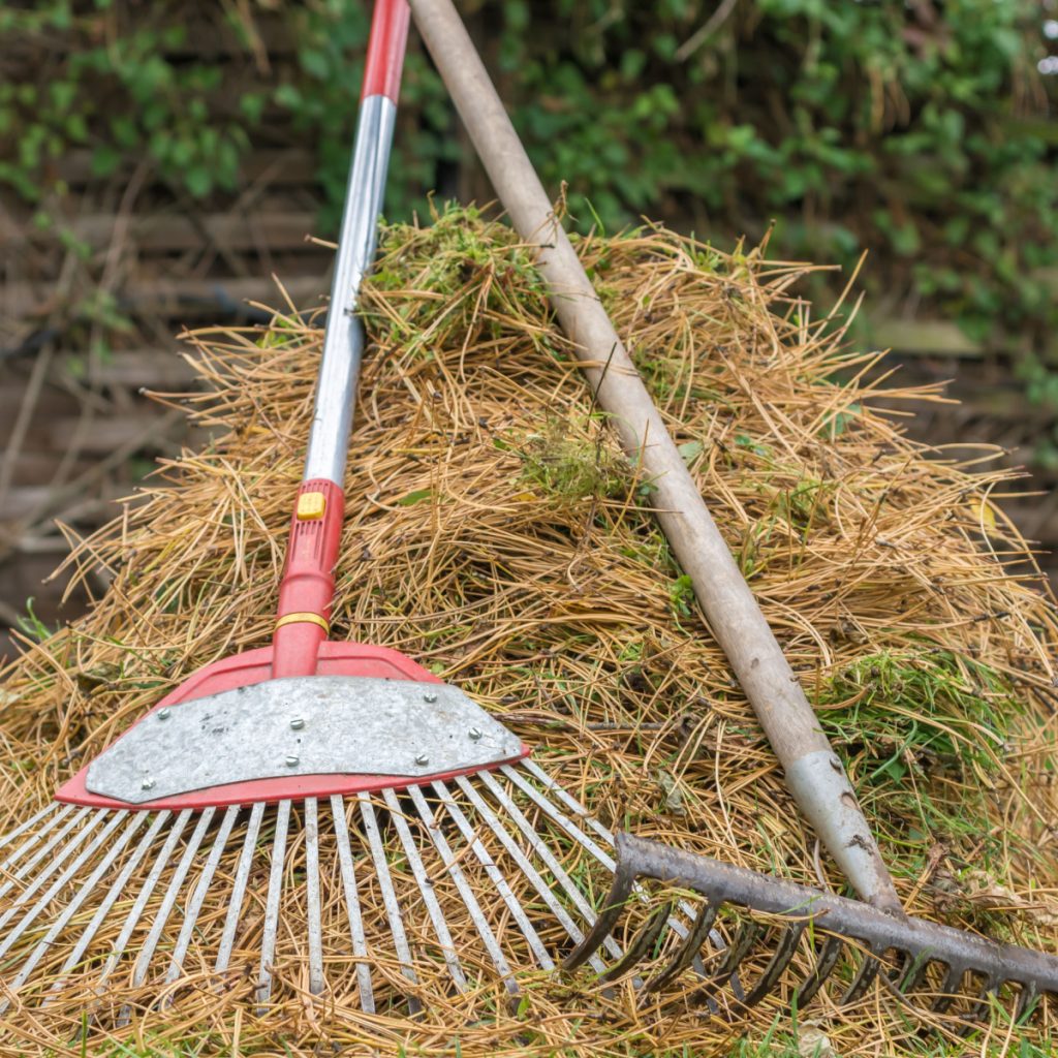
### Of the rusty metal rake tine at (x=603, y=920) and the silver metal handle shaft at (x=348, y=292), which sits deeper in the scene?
The silver metal handle shaft

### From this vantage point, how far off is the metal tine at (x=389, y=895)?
93.2 centimetres

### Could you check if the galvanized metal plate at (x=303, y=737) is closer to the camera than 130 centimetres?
Yes

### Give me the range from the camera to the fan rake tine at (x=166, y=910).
93.4 centimetres

